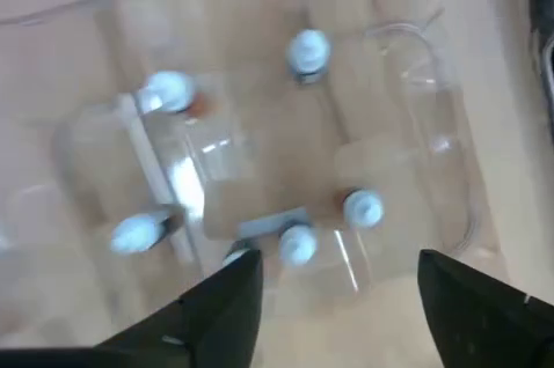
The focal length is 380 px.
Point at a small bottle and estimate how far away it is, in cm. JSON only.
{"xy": [363, 203], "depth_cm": 18.8}
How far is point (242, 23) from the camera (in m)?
0.210
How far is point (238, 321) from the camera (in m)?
0.080
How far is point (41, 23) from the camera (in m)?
0.201
